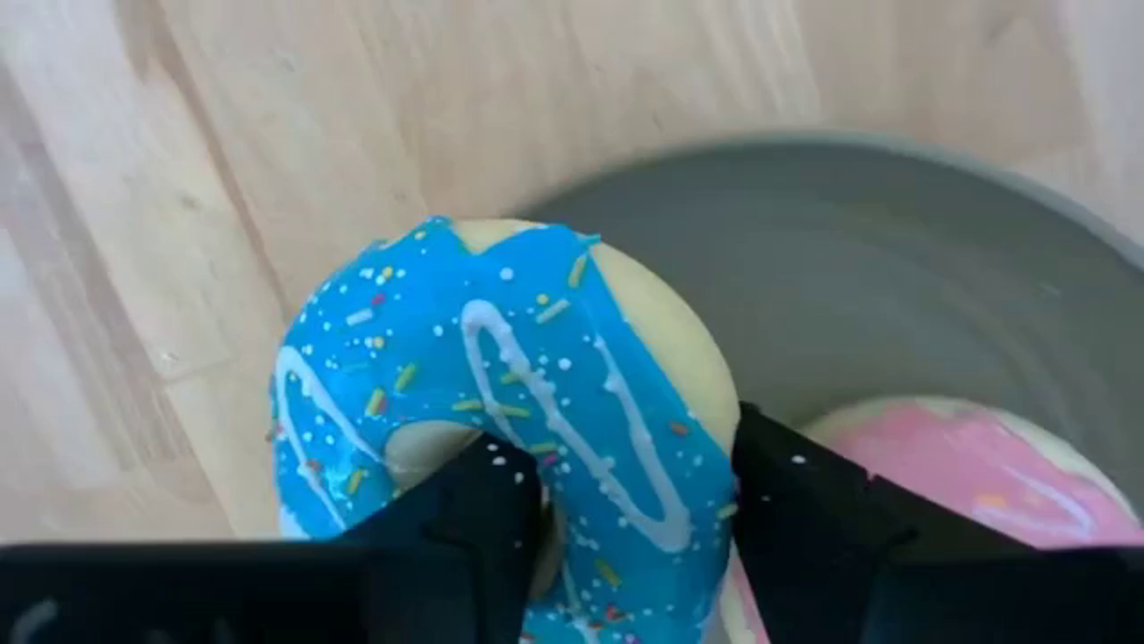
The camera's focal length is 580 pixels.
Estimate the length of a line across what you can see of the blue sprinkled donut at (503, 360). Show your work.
Actual size ~ 7.1 cm
Edge pixels: (274, 421), (733, 439)
Apparent size = sqrt((733 - 274)**2 + (439 - 421)**2) = 459 px
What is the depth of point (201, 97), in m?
0.142
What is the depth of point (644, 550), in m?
0.081
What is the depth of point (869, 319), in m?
0.126
